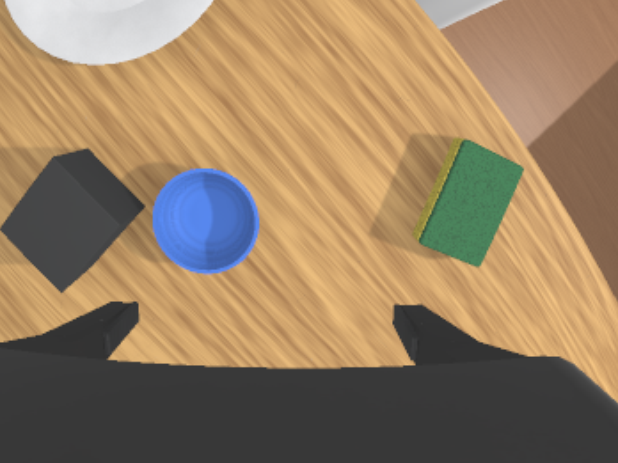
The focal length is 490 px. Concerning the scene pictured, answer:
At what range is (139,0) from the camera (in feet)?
1.08

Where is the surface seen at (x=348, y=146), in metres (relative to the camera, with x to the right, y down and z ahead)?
(0.031, -0.065, 0.371)

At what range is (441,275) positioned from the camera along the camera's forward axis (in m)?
0.40

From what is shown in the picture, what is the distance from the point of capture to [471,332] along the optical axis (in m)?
0.42

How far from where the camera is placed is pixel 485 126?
1.219ft

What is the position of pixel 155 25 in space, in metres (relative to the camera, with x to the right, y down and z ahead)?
(-0.113, -0.152, 0.329)

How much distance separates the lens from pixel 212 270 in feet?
1.19

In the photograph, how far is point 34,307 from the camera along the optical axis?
39.3 centimetres

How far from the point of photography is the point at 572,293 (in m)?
0.41

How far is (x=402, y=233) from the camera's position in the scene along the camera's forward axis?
15.37 inches
